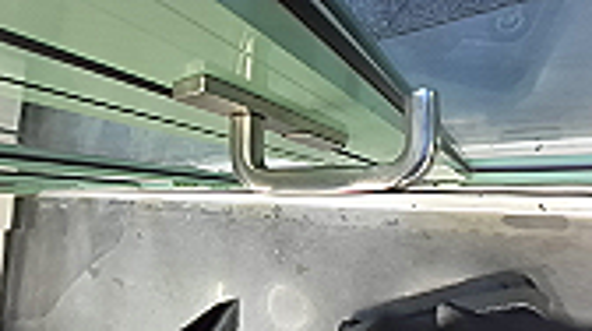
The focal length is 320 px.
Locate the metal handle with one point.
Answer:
[325, 177]

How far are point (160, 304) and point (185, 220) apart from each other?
1.757ft

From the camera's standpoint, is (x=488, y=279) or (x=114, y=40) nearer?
(x=114, y=40)

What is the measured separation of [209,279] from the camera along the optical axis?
1658 mm

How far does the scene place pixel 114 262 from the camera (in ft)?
7.099

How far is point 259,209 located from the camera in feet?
4.984

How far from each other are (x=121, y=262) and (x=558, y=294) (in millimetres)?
2287

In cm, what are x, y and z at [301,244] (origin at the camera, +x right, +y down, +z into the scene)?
(2.6, 34.2, 137.1)

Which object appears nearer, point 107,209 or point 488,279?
point 488,279

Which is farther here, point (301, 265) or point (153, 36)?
point (301, 265)

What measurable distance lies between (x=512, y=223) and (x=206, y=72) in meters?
1.093

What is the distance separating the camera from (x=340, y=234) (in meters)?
1.276

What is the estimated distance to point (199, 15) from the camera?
0.389 ft

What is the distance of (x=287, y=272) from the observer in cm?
139.7

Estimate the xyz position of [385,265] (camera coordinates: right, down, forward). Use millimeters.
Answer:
(332, 368, 1162)

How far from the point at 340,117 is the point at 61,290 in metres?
3.155

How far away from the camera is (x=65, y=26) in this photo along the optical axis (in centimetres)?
13.0

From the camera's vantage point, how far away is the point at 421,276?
1.094 m
